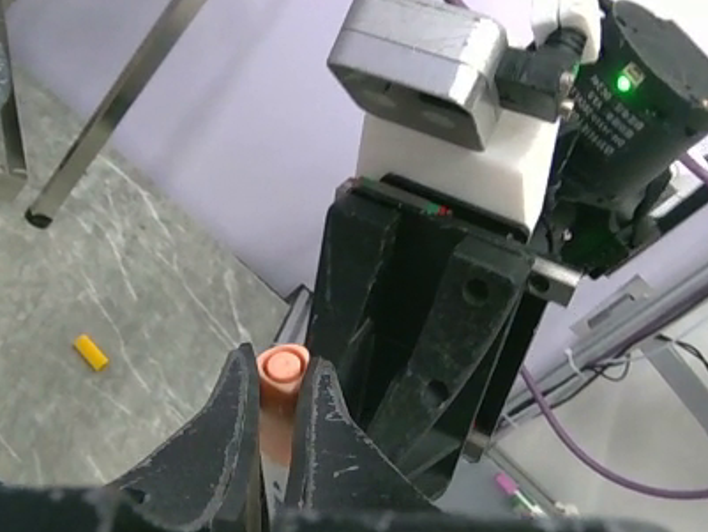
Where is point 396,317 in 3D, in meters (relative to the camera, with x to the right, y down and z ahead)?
(0.013, 0.017, 0.225)

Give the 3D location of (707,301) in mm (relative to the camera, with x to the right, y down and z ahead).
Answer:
(386, 39, 772)

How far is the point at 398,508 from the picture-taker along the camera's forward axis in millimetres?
78

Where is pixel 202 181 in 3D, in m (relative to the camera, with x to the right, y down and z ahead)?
(-0.186, -0.103, 0.839)

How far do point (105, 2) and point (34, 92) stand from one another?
0.13 meters

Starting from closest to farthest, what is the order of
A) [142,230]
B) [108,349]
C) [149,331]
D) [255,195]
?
1. [108,349]
2. [149,331]
3. [142,230]
4. [255,195]

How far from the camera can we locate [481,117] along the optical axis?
0.594ft

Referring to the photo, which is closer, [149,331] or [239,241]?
[149,331]

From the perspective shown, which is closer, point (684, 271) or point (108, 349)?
point (108, 349)

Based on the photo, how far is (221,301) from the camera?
73.3 cm

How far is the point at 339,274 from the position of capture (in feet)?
0.69

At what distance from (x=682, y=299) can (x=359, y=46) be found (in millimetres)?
714

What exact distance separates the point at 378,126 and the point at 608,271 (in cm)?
16.4

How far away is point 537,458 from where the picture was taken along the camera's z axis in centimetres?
102.6

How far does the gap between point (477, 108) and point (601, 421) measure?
3.041ft

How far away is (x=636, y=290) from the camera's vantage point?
0.82 m

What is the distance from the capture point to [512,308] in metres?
0.19

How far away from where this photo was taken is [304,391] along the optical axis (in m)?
0.12

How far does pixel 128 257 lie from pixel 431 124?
53.3cm

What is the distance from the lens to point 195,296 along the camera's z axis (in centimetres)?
70.5

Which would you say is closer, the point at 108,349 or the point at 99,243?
the point at 108,349

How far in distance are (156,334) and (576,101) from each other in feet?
1.55

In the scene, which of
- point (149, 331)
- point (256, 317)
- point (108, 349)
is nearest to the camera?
point (108, 349)
